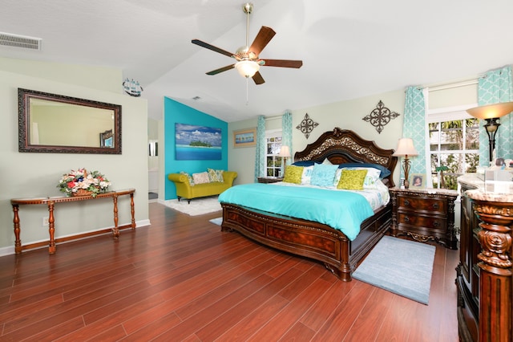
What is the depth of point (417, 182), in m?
3.657
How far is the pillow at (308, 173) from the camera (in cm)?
435.2
